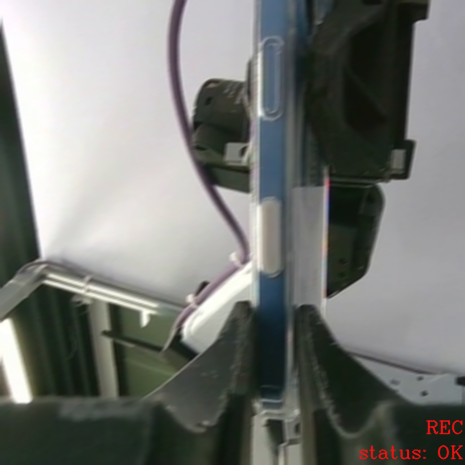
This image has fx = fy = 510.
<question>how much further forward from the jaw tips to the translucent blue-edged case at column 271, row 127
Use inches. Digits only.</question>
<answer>0.9</answer>
